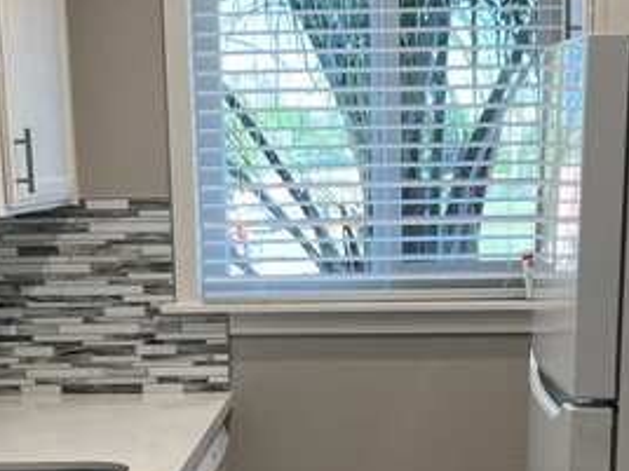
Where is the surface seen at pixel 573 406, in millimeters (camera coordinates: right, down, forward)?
(418, 273, 1366)

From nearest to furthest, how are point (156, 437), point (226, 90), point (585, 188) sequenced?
point (585, 188), point (156, 437), point (226, 90)

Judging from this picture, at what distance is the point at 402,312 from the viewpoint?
7.17 ft

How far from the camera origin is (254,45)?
2.17m

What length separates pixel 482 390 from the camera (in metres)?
2.22

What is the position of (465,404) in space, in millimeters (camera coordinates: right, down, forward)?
(399, 442, 2234)

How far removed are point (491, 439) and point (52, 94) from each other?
1442 millimetres

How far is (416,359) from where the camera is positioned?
222 centimetres

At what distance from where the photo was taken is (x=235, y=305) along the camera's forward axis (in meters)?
2.20

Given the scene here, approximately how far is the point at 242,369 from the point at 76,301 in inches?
19.0

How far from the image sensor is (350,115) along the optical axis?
219cm

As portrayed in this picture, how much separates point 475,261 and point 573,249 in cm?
91

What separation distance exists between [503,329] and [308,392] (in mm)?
542

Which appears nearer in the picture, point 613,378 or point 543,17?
point 613,378

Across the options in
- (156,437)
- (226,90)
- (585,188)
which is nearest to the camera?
(585,188)

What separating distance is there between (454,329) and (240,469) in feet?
2.27

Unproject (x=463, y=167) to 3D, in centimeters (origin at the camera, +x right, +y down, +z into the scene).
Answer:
(40, -19, 220)

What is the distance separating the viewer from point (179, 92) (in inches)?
83.8

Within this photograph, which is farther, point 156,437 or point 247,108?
point 247,108

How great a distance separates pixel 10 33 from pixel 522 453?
166 cm

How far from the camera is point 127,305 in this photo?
7.26ft

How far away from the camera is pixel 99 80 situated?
212 cm
